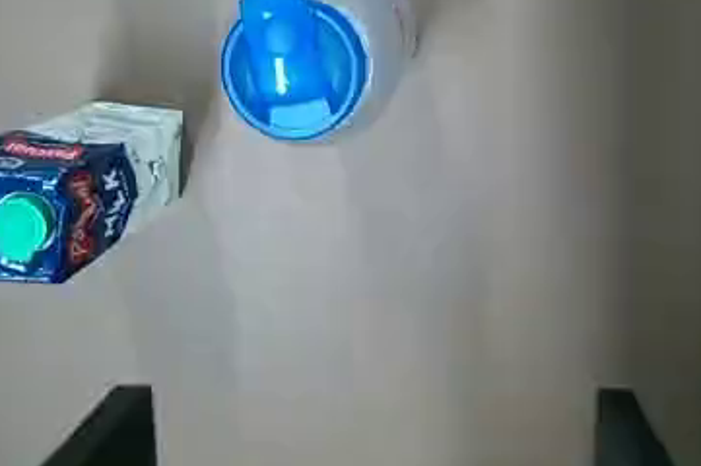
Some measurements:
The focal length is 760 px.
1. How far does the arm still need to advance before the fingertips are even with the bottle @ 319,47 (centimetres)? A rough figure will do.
17 cm
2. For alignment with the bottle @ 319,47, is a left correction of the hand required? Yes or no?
Yes
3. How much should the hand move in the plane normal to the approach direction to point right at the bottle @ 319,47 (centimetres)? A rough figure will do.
Left: 4 cm / up: 7 cm
